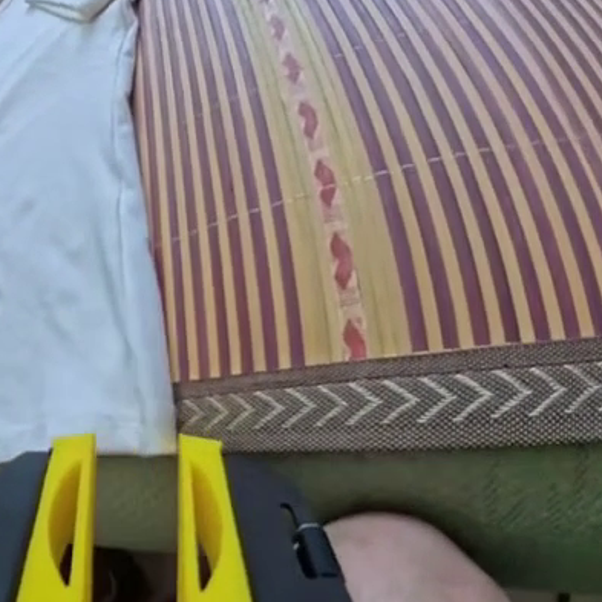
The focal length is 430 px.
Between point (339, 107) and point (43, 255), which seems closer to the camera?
point (339, 107)

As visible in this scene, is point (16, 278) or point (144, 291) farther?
point (16, 278)

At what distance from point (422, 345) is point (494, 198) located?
3.29 inches

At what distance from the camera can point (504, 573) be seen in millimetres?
216

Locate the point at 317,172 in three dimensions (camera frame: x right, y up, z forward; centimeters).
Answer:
(1.3, 7.3, 25.9)

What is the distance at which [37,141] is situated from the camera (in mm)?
376

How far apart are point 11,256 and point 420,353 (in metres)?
0.348

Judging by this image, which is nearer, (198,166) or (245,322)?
(245,322)

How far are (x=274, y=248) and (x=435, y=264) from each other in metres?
0.087

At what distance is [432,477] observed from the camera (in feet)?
0.669

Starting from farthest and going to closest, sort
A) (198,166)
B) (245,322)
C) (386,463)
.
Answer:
1. (198,166)
2. (245,322)
3. (386,463)

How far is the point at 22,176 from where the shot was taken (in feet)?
1.214

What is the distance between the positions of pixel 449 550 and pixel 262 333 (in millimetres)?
145

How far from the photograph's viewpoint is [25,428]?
11.00 inches

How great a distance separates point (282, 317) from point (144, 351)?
0.281 ft

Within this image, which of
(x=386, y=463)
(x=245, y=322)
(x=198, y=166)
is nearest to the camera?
(x=386, y=463)

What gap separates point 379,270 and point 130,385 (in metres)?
0.160

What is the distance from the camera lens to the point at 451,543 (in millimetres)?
197

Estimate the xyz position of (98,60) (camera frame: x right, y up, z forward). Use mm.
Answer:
(-165, 245, 373)

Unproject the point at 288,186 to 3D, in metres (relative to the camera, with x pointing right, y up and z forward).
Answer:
(-0.004, 0.067, 0.264)

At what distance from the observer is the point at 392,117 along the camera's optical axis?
25.2 centimetres

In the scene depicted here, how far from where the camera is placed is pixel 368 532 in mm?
185

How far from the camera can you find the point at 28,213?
350 mm
